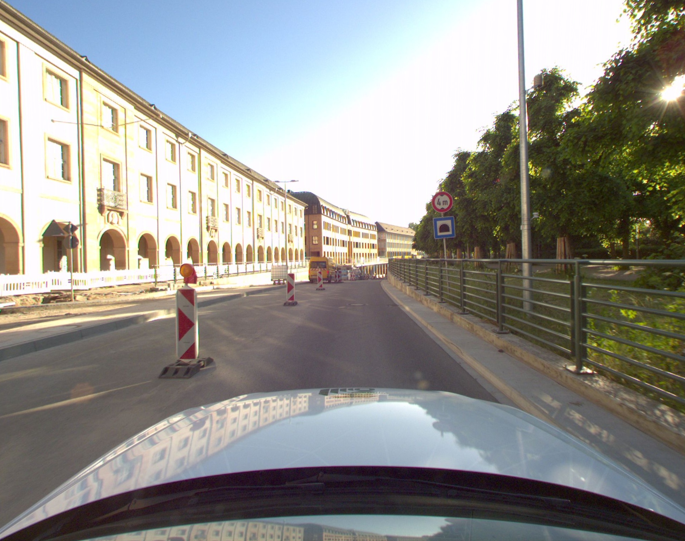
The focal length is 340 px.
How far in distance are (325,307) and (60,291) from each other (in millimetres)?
15452

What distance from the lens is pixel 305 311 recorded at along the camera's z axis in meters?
11.1

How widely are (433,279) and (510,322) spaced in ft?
19.9

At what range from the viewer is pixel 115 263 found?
23.4 metres

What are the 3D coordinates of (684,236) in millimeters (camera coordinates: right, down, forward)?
(9671, -954, 9667)

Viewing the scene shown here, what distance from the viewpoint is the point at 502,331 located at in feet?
19.2

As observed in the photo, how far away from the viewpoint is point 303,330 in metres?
7.91

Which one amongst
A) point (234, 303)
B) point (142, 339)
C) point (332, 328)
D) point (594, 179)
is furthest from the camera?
point (594, 179)

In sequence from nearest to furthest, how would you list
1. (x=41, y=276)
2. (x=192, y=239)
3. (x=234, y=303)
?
(x=234, y=303) → (x=41, y=276) → (x=192, y=239)

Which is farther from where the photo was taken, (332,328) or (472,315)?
(332,328)

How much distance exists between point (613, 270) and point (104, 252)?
34835mm

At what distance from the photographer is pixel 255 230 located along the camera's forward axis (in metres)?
48.1

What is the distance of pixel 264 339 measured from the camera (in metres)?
6.93

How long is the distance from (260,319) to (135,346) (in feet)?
11.2

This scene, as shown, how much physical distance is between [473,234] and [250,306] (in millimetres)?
22894

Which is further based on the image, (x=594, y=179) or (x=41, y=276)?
(x=41, y=276)

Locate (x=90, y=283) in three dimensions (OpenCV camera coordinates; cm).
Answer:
(-1478, 75, 2001)

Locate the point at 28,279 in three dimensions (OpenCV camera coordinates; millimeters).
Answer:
(-15263, 425, 16591)

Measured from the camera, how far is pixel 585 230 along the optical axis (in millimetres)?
34511

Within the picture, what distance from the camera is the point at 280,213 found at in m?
58.6

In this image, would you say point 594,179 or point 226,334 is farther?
point 594,179

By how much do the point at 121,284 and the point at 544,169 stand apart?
25.1m

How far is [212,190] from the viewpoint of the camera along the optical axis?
118 ft
